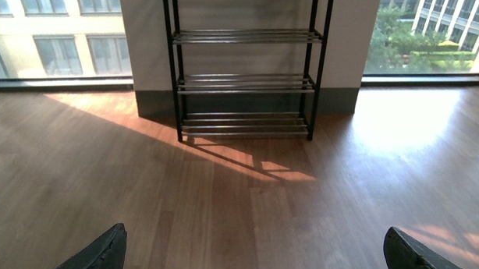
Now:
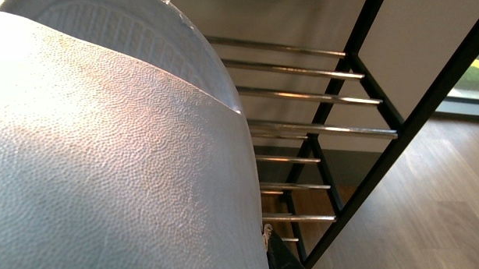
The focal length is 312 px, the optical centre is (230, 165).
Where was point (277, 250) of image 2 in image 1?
on the gripper
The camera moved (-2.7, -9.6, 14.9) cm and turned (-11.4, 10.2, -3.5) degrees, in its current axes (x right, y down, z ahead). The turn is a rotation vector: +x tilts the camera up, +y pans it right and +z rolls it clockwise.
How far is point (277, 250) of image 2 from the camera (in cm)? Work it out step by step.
Same point in image 1: it moves with the camera, so can't triangulate
Depth by eye: about 7.9 cm
